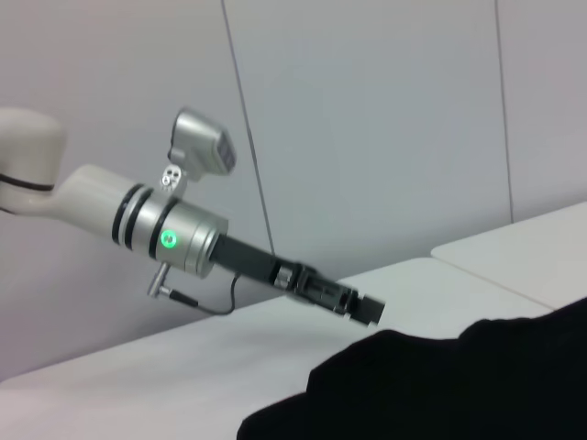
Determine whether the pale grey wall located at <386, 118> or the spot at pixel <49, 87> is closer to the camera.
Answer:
spot at pixel <49, 87>
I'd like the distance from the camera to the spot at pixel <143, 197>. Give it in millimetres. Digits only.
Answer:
474
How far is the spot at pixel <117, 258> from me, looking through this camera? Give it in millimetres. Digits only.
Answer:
734
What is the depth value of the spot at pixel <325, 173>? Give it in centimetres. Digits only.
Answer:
80.8
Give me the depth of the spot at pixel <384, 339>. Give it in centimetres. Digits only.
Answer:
55.3
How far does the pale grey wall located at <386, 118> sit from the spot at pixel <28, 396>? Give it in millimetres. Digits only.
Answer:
581
